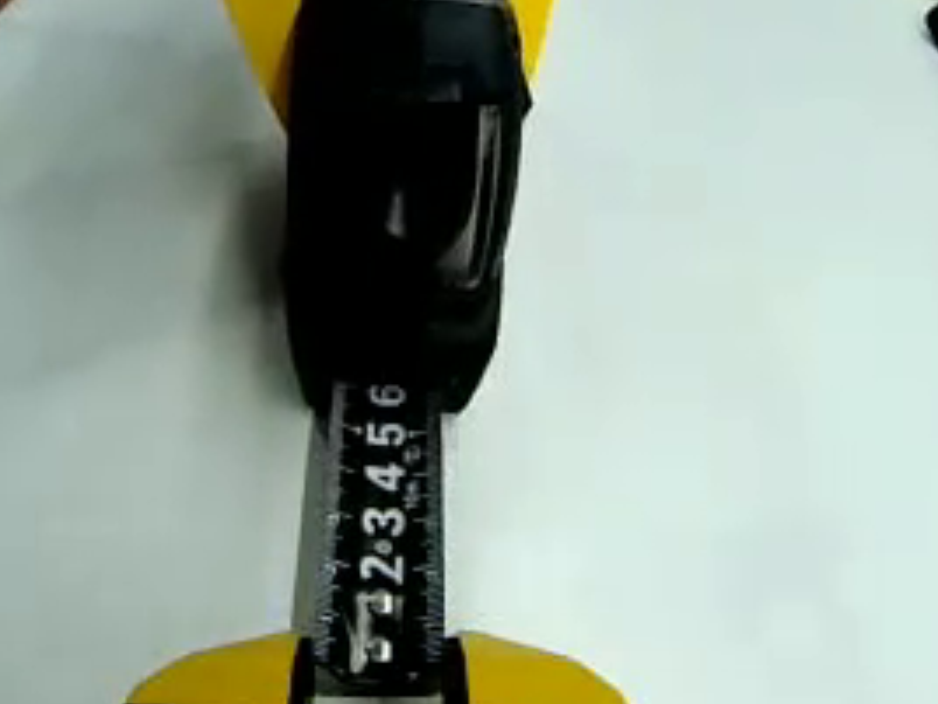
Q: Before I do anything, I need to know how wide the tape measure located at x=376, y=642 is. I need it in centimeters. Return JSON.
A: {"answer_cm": 2.2}
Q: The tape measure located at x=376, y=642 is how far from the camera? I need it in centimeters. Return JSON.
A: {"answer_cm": 12.0}
